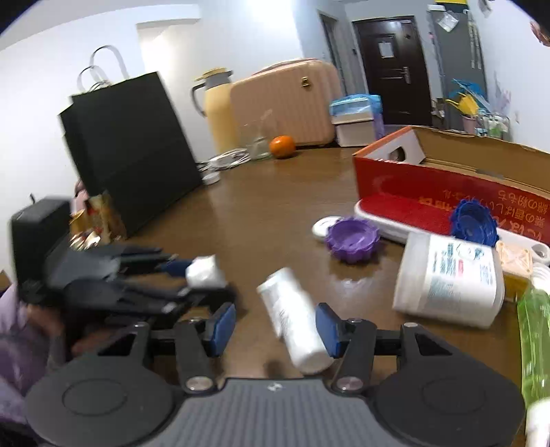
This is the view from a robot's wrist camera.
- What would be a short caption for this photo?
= Robot gripper over a cluttered table
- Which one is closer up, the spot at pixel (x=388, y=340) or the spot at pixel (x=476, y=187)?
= spot at pixel (x=388, y=340)
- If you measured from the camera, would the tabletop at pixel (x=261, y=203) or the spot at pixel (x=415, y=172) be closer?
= spot at pixel (x=415, y=172)
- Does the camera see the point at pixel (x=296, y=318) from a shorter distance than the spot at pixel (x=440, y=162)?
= Yes
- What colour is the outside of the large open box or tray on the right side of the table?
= The outside of it is red.
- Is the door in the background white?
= No, it's dark.
